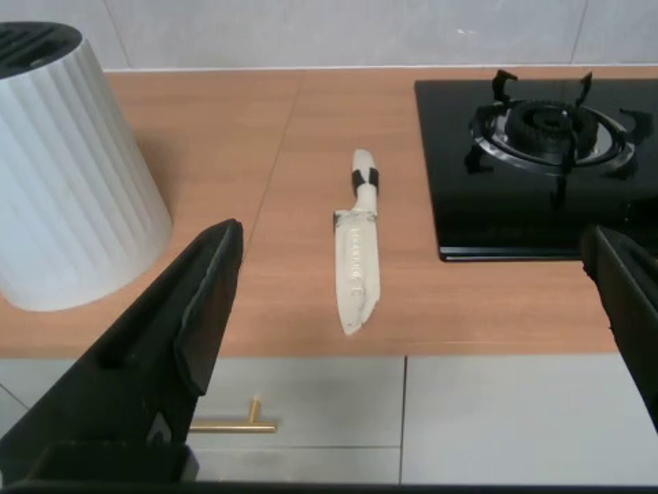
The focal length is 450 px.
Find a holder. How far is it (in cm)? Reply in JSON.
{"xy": [40, 163], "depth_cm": 32.5}
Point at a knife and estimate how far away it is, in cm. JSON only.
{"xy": [358, 247], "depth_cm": 43.7}
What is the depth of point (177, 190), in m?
0.521
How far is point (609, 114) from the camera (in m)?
0.639
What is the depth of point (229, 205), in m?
0.500
